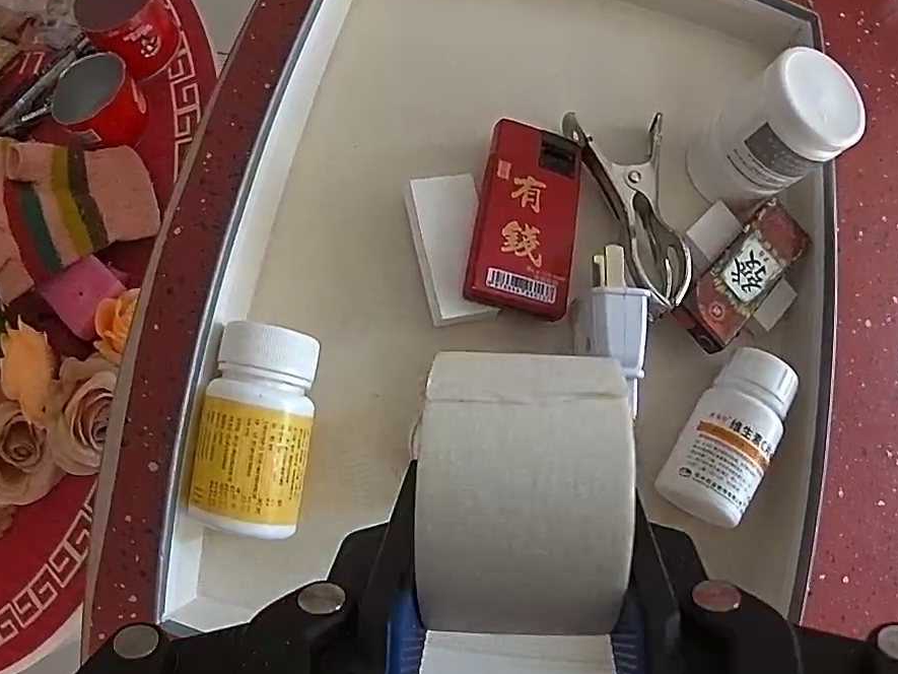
toward the tape roll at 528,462, the camera-relative depth direction for the white tray at 449,17: closer
Along the image's vertical axis, the white tray at 449,17 is displaced from the tape roll in this direction: up.
